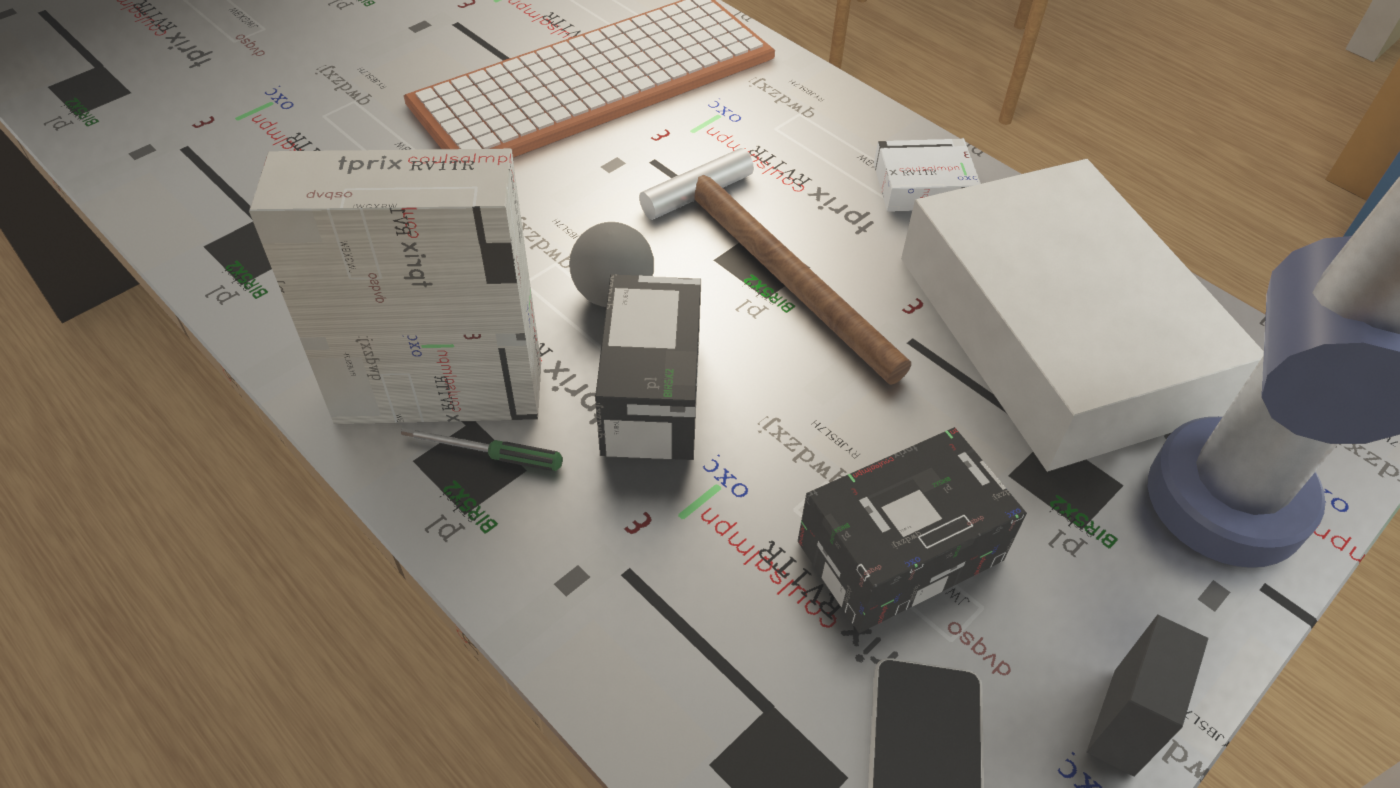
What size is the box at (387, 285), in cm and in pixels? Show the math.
True size ≈ 16.0 cm
Opposite edges: (280, 288), (529, 282)
Size in the image = √((529 - 280)² + (288 - 282)²) = 249 px
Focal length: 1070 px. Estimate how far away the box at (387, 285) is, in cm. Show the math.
Distance = focal length · true size / size in the image = 1070 · 16.0 / 249 = 68.8 cm
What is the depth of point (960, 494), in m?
0.709
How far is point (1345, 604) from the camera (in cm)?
158.7
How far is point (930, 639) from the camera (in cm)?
71.2
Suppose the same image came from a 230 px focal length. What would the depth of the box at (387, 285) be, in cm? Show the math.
Distance = focal length · true size / size in the image = 230 · 16.0 / 249 = 14.8 cm
